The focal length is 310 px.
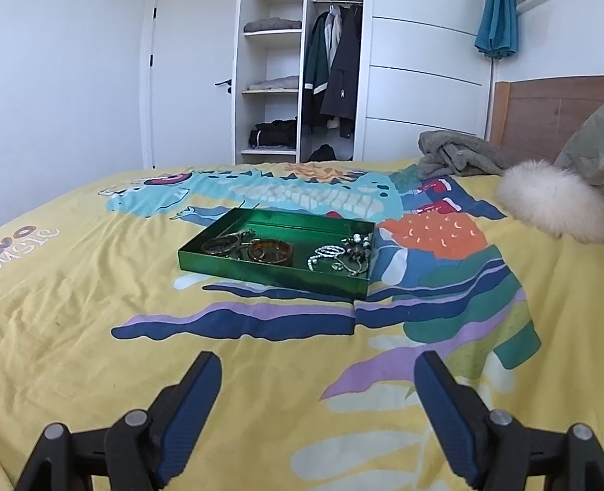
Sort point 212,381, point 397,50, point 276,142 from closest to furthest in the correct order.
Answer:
point 212,381
point 397,50
point 276,142

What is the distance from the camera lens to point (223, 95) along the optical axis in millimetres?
2164

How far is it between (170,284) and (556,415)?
19.70 inches

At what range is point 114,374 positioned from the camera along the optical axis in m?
0.277

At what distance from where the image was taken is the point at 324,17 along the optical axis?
1484 mm

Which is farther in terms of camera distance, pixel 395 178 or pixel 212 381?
pixel 395 178

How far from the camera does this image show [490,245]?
0.435 metres

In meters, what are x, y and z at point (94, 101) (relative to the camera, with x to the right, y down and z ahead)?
(-1.563, -1.109, 1.790)

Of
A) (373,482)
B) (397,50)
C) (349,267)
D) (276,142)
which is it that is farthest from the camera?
(276,142)

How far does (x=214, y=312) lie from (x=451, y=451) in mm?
349

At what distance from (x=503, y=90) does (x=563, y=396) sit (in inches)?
56.55

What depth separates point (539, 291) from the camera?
28.5 cm

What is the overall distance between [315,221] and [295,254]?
4.52 inches

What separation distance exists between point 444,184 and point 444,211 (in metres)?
0.200

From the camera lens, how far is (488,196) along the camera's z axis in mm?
641

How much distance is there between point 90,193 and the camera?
963 mm

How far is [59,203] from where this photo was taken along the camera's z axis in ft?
2.880

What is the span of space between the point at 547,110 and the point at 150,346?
4.171 feet

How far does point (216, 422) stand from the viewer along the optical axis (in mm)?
236

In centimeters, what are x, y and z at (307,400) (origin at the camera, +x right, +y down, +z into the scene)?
(0.3, 14.1, 26.1)

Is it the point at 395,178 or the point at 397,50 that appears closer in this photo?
the point at 395,178

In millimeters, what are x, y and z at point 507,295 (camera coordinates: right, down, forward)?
(256, 59, 327)

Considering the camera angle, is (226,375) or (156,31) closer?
(226,375)
